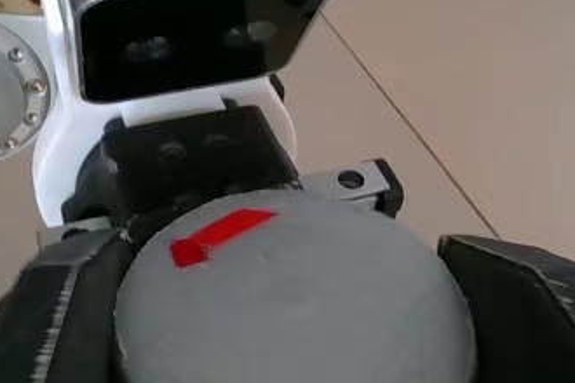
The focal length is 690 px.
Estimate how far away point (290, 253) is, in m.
0.097
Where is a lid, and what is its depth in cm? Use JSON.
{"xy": [298, 362], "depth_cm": 8.4}
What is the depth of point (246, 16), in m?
0.117
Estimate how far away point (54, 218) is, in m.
0.167
